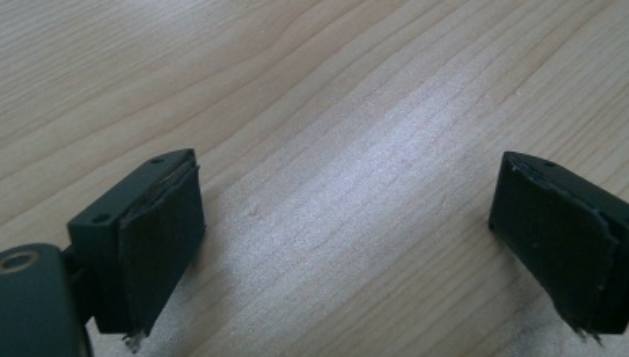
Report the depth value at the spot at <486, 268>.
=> 0.097 metres
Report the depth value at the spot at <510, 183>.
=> 0.077 metres
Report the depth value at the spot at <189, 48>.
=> 0.129 metres
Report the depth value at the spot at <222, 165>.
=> 0.110 metres
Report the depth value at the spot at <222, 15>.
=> 0.136 metres
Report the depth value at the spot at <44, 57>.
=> 0.127 metres
